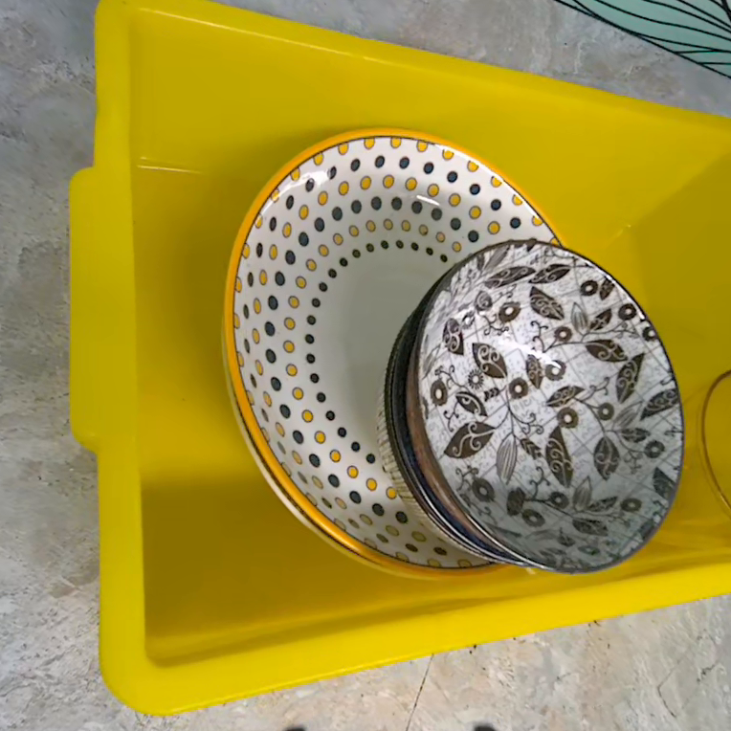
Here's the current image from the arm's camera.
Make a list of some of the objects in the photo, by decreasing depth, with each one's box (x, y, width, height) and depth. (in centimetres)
- white polka dot plate: [225, 131, 333, 439], 32.1 cm
- floral patterned bowl: [385, 241, 300, 332], 28.7 cm

